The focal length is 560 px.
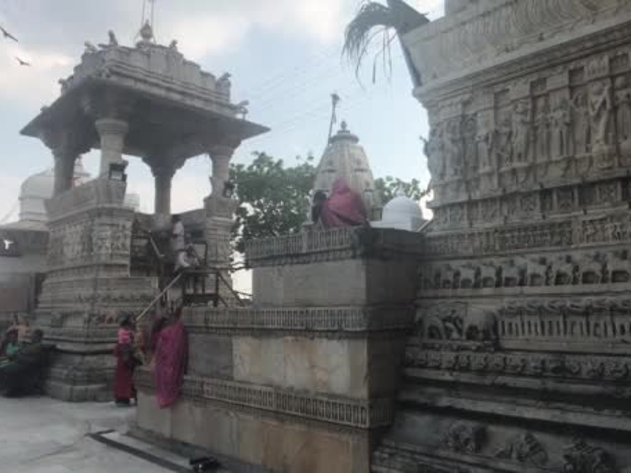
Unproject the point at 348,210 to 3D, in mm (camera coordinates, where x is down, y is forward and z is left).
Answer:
(-257, 5619, -329)

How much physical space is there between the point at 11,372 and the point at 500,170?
403 inches

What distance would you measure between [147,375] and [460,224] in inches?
167

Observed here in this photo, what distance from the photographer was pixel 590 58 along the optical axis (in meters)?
4.85

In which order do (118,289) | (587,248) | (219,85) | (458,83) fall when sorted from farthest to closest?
(219,85), (118,289), (458,83), (587,248)

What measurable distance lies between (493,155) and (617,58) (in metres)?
1.32

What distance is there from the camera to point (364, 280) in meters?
4.80

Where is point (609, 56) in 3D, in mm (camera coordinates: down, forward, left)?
(-1552, 4745, -2529)

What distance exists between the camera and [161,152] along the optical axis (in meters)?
15.5

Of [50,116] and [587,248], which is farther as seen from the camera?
[50,116]

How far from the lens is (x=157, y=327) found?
763cm

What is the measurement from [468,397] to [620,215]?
1.91 meters

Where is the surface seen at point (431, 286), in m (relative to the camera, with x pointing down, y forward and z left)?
(0.49, 5.37, -1.12)

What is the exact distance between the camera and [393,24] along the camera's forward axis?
21.3 ft

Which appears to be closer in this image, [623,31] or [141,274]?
[623,31]

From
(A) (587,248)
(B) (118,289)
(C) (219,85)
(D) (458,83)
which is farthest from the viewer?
(C) (219,85)

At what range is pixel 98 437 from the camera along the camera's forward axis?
724 cm

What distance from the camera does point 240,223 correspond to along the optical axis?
2422 cm

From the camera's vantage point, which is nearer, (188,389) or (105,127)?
(188,389)

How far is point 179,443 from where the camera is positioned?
6.36 metres

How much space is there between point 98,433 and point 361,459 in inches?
174

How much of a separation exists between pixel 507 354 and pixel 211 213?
33.4 feet

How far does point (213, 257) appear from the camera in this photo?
13370mm
